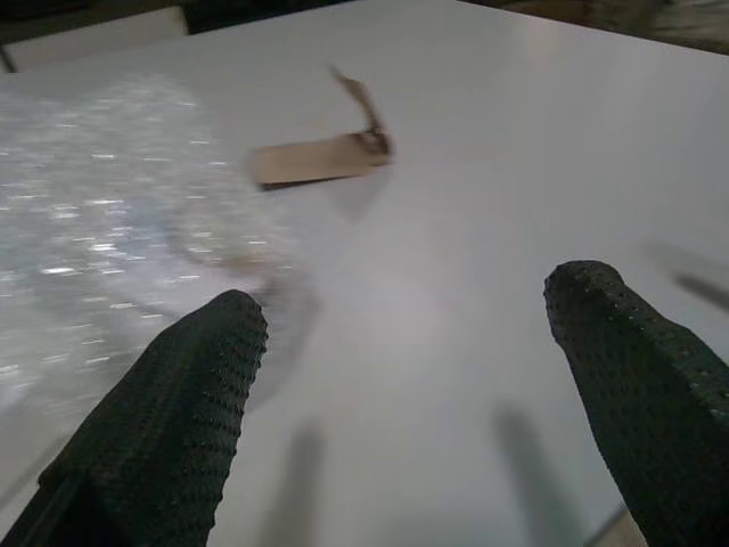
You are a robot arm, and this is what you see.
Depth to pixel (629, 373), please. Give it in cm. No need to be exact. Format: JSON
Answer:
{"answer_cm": 7}
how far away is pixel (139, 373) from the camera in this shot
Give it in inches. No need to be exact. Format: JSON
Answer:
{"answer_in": 3}
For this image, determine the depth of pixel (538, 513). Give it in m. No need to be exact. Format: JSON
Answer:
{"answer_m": 0.15}
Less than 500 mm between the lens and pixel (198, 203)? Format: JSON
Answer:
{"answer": true}
